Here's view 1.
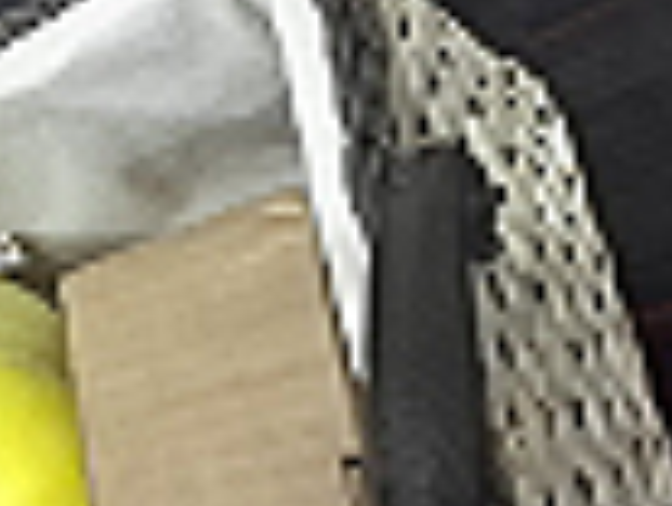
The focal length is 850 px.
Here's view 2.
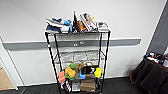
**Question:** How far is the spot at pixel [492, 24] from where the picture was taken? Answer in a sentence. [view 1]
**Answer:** The spot at pixel [492, 24] sits 1.008 metres from the camera.

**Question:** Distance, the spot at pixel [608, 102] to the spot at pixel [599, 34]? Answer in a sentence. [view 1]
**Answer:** The distance of the spot at pixel [608, 102] from the spot at pixel [599, 34] is about 0.078 metres.

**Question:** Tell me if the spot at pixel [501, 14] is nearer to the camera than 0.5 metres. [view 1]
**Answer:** No.

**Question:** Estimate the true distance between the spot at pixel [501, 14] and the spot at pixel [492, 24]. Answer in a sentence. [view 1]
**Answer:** A string stretched from the spot at pixel [501, 14] to the spot at pixel [492, 24] would measure 0.015 metres.

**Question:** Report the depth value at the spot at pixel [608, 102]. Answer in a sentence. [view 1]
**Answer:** The z-distance from the camera to the spot at pixel [608, 102] is 0.919 metres.

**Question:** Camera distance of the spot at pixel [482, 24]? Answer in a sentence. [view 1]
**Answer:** Relative to the camera, the spot at pixel [482, 24] sits at a depth of 1.020 metres.

